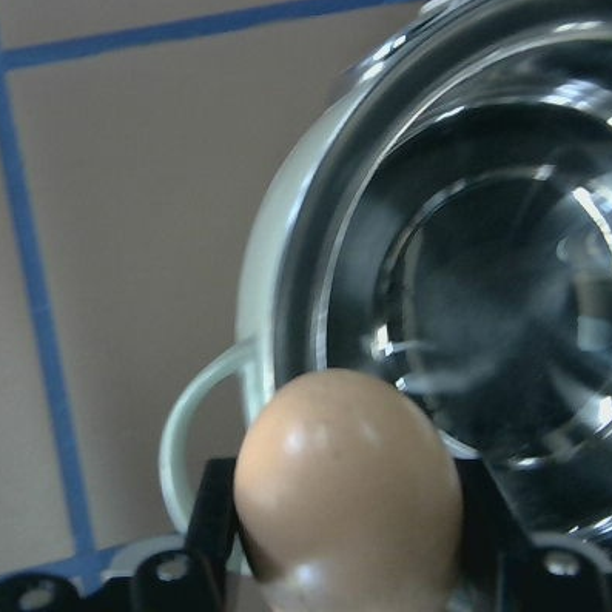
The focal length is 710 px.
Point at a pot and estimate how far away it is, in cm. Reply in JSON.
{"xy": [520, 227], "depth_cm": 32.1}
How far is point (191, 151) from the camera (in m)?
0.346
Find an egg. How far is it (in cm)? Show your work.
Pixel: (349, 497)
Edges: (235, 490), (460, 490)
Apparent span = 460 - 235 = 225 px
Real span ≈ 4.4 cm
Distance from the camera = focal length · real span / apparent span = 710 · 4.4 / 225 = 13.9 cm
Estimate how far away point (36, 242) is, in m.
0.340
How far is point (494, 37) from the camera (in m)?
0.235
